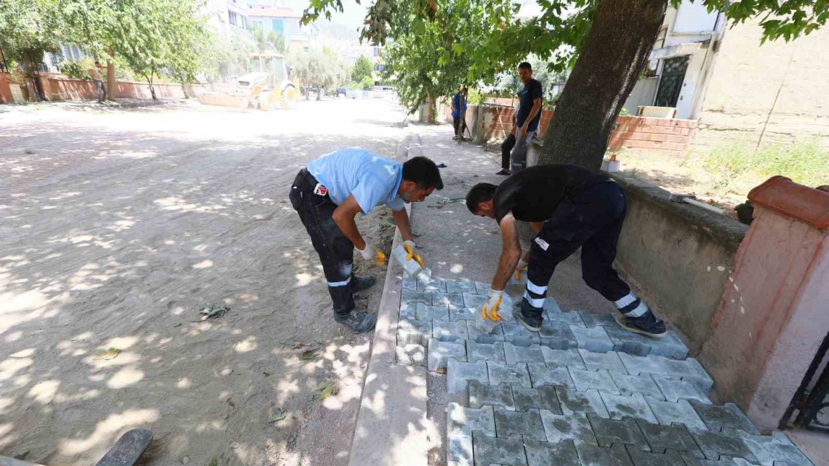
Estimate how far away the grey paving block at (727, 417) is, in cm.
221.3
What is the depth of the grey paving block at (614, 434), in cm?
207.4
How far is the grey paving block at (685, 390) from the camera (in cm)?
240.8
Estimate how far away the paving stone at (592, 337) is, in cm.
275.6
